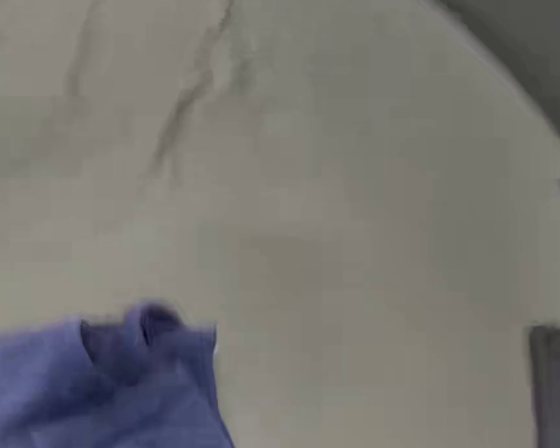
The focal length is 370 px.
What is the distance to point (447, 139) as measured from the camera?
39.6 cm

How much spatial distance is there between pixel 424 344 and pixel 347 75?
314 millimetres

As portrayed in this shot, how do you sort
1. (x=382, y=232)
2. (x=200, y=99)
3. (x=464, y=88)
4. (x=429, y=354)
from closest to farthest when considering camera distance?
(x=429, y=354)
(x=382, y=232)
(x=200, y=99)
(x=464, y=88)

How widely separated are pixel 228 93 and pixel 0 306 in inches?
11.28

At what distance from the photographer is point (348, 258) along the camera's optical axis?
0.28 m

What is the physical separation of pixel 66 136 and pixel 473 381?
39.5cm

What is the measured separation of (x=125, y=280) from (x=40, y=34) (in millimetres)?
431

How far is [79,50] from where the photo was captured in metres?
0.39

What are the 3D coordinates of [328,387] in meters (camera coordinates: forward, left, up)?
(0.217, -0.034, -0.099)

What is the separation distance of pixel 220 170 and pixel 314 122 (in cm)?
11.5

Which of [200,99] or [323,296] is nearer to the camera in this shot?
[323,296]

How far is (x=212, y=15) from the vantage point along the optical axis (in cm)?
47.5

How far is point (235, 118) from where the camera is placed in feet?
1.12

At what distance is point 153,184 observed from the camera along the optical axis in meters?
0.28

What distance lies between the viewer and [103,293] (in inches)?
8.68

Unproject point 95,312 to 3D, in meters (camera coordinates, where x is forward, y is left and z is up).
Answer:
(0.212, 0.118, -0.055)

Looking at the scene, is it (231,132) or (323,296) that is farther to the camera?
(231,132)

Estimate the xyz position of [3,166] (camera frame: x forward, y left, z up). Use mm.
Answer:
(267, 240, 65)

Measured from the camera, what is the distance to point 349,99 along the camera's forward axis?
39.6 cm

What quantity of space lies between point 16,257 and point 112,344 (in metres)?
0.10

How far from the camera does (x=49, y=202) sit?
253 mm

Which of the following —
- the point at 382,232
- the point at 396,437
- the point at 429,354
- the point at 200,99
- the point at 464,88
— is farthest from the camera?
the point at 464,88

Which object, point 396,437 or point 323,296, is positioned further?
point 323,296
